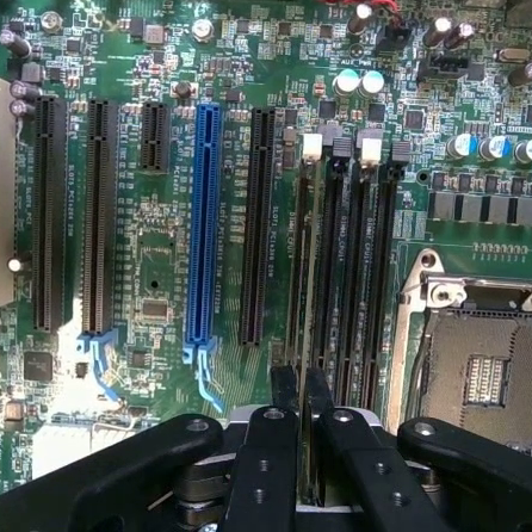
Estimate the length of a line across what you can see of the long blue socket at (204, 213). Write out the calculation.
Actual size ≈ 9.0 cm
Opposite edges: (198, 345), (210, 103)
Apparent size = √((210 − 198)² + (345 − 103)²) = 242 px
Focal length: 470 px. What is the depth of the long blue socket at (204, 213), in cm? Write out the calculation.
Distance from the camera = focal length × actual size ÷ apparent size = 470 × 9.0 ÷ 242 = 17.5 cm
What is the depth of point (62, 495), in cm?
7.5
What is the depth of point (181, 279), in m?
0.19
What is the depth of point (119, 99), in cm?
17.9
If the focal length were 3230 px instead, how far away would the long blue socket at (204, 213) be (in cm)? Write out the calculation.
Distance from the camera = focal length × actual size ÷ apparent size = 3230 × 9.0 ÷ 242 = 120.1 cm
